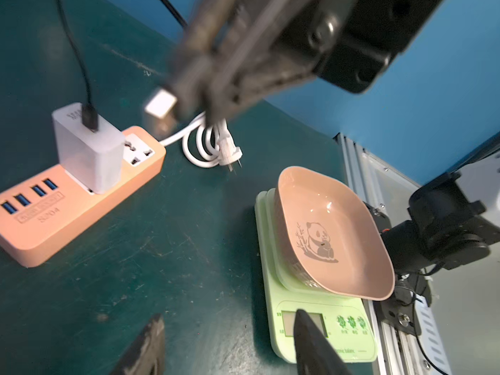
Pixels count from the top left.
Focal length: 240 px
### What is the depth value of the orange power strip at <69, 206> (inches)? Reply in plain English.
From the lens, the orange power strip at <69, 206> is about 7.4 in away.

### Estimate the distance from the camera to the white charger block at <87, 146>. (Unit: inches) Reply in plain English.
The depth at the white charger block at <87, 146> is 7.0 in.

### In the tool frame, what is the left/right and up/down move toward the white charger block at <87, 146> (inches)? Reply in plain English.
Aligning the claw with the white charger block at <87, 146> in the gripper's frame takes 4.1 in left and 1.1 in up.

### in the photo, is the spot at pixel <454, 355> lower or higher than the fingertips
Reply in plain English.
In the photo, the spot at pixel <454, 355> appears lower than the fingertips.

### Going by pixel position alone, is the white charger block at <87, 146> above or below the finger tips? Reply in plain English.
In the picture, the white charger block at <87, 146> is above the finger tips.

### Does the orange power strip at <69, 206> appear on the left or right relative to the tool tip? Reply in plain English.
The orange power strip at <69, 206> is positioned to the gripper's left.

